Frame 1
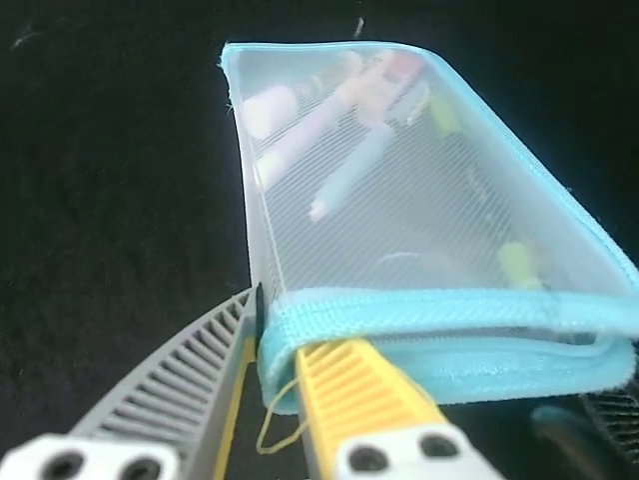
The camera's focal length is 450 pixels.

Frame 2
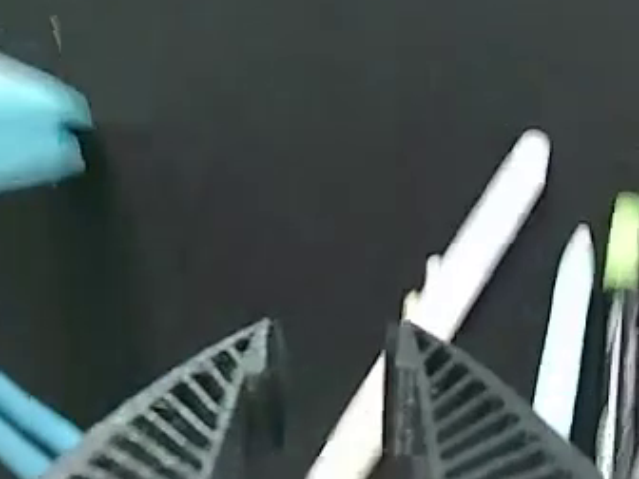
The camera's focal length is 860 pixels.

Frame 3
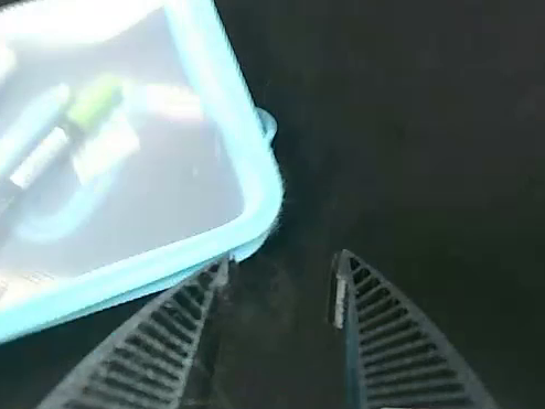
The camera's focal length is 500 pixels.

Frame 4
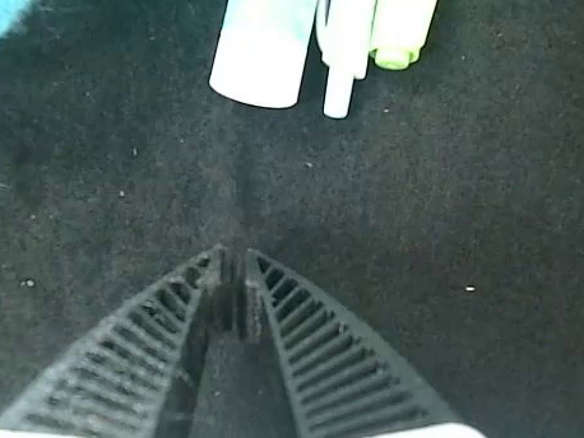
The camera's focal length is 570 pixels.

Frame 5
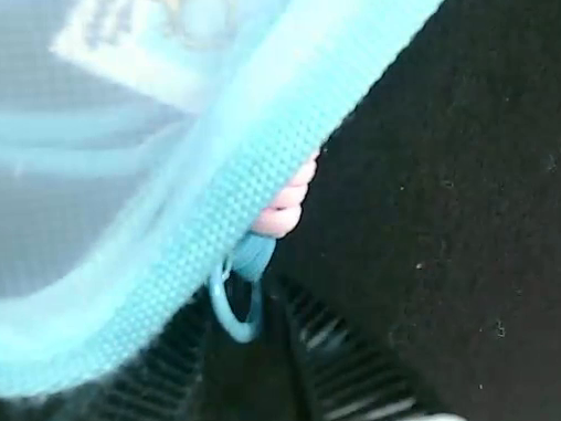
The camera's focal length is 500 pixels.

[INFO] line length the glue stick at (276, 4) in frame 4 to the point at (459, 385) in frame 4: 9.7cm
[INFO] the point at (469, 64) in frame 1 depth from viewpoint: 32.3cm
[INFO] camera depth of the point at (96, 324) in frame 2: 26.6cm
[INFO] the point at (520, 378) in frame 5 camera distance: 19.0cm
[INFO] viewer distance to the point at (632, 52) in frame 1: 31.2cm
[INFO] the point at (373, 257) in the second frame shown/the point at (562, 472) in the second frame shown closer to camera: the point at (562, 472) in the second frame shown
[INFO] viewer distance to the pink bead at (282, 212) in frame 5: 11.9cm
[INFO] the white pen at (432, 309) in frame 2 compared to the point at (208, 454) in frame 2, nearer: the point at (208, 454) in frame 2
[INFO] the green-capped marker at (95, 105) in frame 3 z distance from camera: 23.4cm
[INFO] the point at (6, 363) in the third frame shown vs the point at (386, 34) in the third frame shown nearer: the point at (6, 363) in the third frame shown
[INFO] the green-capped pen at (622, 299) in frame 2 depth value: 27.1cm
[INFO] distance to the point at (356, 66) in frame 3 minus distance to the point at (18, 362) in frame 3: 6.1cm
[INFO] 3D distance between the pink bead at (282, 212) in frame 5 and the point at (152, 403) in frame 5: 5.1cm
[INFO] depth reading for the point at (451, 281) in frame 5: 16.2cm
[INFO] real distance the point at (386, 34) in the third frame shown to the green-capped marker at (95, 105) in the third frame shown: 17.1cm
